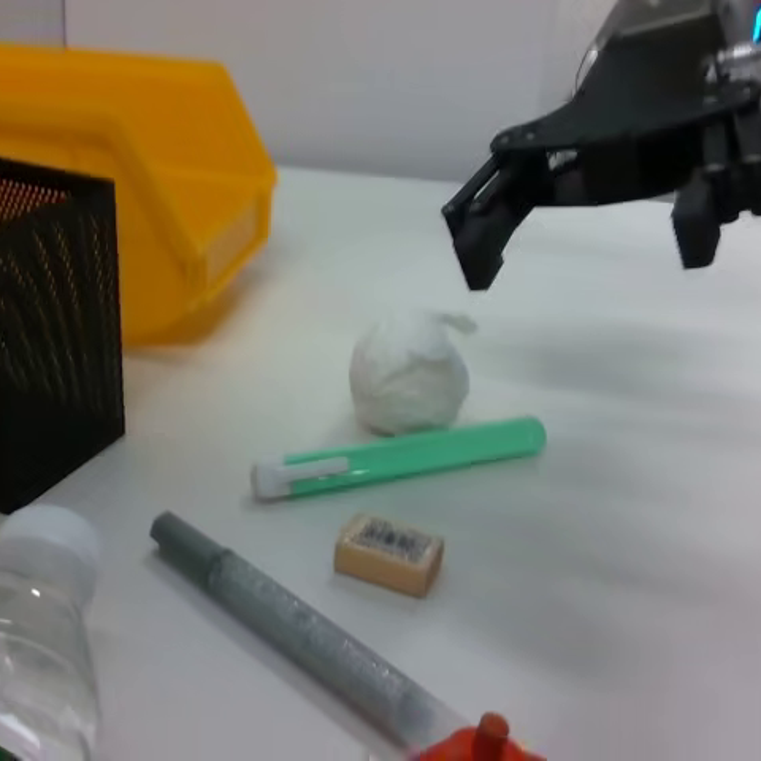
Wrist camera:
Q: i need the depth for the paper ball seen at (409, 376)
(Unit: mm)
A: about 385 mm
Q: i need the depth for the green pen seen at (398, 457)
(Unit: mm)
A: about 381 mm
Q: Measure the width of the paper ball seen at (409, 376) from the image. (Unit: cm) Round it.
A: about 5 cm
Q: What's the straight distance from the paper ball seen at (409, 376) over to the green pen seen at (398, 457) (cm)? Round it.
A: about 3 cm
